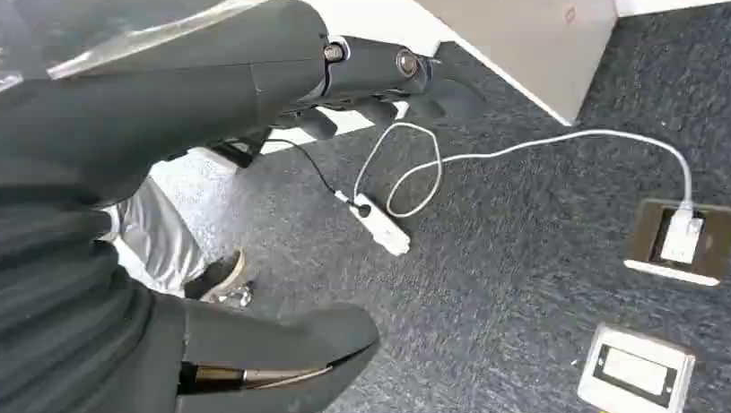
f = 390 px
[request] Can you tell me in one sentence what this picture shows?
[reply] A dark robotic hand and arm reach over a grey carpeted floor where cables run to a white power strip and a floor outlet, with a person's leg and shoe at the left.
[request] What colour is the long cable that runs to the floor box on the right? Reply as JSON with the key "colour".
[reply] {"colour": "white"}
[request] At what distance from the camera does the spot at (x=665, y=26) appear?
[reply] 27.2 inches
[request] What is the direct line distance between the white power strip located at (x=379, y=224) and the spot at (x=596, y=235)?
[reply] 16.0 inches
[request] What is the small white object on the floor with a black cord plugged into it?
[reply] A power strip
